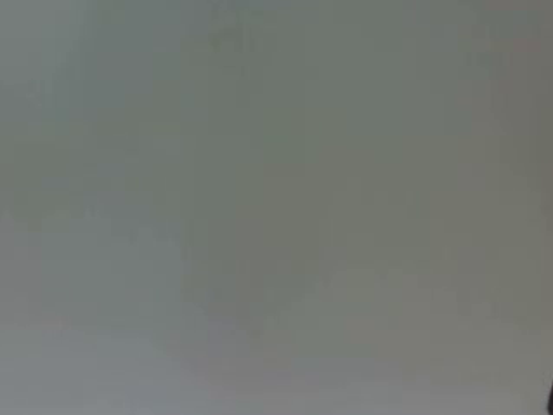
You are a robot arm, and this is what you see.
Tell me the distance from the camera to the point at <484, 368>.
9.9 inches

Camera-to-point at <274, 16> range?
9.1 inches

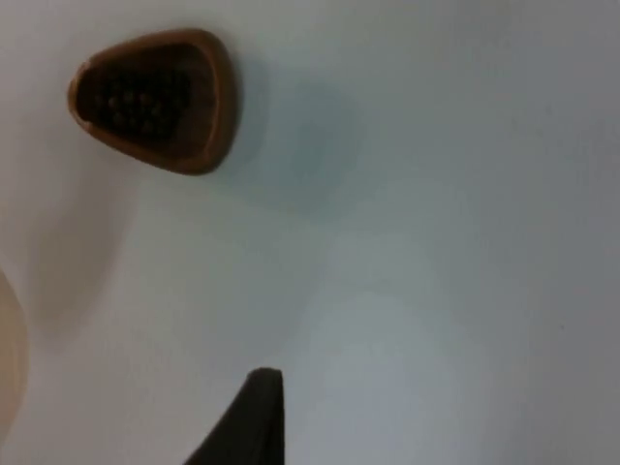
Tell me the distance from the camera to the point at <173, 254>.
13.4 inches

Camera-to-point at <125, 229> range?
13.5 inches

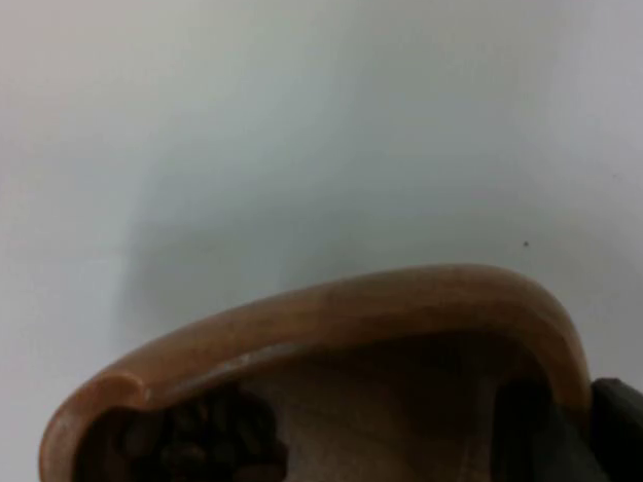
Tell me the distance from the camera to the point at <310, 101>.
6.3 inches

Camera-to-point at <333, 105> range?
6.3 inches

